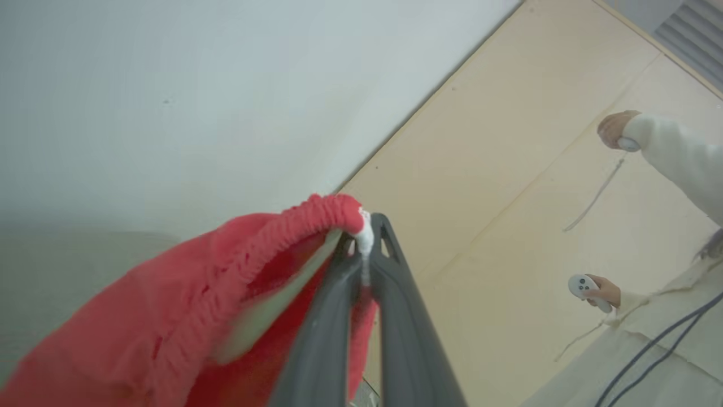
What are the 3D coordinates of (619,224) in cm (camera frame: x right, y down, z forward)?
(78.6, 2.7, 80.2)

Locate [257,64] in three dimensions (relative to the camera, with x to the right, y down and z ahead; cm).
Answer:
(-17.6, -25.7, 45.7)

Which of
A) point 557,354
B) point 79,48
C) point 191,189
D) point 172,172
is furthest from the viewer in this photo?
point 557,354

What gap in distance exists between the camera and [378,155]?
3.023 ft

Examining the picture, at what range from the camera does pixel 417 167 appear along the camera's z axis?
35.58 inches

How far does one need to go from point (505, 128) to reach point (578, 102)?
23.9 cm

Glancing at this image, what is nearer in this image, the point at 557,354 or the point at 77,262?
the point at 77,262

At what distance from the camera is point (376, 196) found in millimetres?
918

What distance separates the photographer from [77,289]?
0.326m

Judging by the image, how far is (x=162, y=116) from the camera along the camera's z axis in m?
0.473

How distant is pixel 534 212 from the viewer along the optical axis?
0.852 meters

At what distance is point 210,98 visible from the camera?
0.501 meters

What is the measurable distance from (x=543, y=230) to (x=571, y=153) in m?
0.262

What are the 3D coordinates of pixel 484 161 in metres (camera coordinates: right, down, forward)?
(0.398, -0.174, 0.879)

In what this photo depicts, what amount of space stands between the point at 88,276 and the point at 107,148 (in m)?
0.221

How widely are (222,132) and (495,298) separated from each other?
0.872m

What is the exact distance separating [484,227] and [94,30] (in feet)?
3.146

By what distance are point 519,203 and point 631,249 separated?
0.351m

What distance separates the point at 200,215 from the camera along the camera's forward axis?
0.702 metres

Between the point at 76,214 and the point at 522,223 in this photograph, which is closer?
the point at 76,214

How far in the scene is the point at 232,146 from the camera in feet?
1.868

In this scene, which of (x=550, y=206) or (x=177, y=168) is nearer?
(x=177, y=168)

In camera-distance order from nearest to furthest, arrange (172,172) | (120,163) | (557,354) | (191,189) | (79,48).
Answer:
(79,48) < (120,163) < (172,172) < (191,189) < (557,354)
